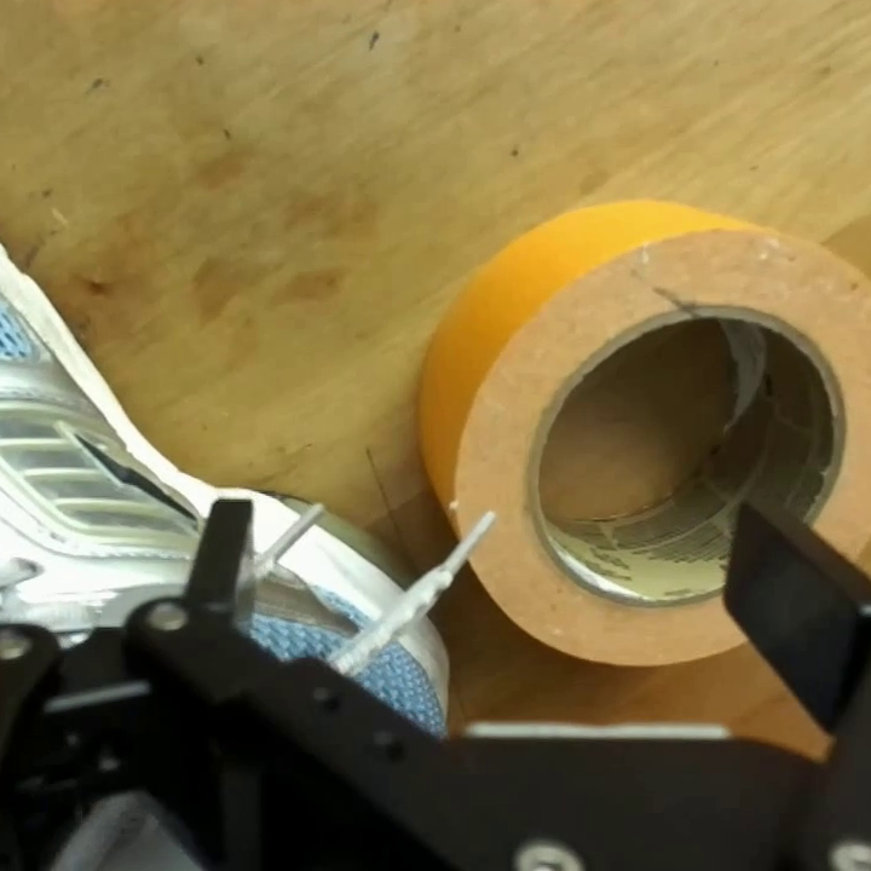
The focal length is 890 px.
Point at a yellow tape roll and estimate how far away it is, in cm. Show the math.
Position in the image: (623, 270)
Endpoints: (471, 561), (851, 267)
Size in the image = √((851 - 471)² + (561 - 267)²) = 480 px
Actual size ≈ 11.2 cm
Distance from the camera = focal length · actual size / size in the image = 890 · 11.2 / 480 = 20.8 cm
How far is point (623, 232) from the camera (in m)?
0.213
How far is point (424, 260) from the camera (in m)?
0.243
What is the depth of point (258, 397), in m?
0.254
